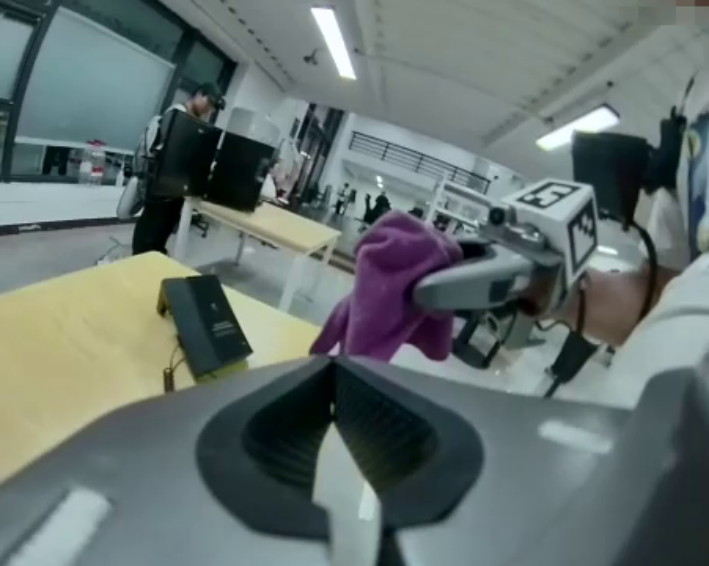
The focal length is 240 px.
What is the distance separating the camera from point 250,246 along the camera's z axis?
287.5 centimetres

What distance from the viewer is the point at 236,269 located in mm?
2182

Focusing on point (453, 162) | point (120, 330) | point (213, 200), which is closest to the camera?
point (120, 330)

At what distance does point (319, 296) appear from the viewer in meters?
2.443

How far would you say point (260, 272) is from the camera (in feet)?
7.733

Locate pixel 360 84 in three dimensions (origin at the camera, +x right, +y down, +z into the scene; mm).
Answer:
(169, -2908, 2775)

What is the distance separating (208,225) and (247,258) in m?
0.948

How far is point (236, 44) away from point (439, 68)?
2593 mm

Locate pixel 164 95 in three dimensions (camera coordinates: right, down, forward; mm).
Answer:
(-2225, -2169, 1719)

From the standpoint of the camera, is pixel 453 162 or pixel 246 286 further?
pixel 453 162

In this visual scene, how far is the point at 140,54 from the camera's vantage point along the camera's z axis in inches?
45.92

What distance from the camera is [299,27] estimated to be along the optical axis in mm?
1712

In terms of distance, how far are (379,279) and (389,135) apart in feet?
16.771

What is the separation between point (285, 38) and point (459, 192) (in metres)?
3.210

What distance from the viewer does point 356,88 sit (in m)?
2.978

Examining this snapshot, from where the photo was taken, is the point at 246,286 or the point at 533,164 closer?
the point at 246,286

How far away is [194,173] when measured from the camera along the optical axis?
107.0cm

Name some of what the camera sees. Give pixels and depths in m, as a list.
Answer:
- phone (208, 323): 0.362 m
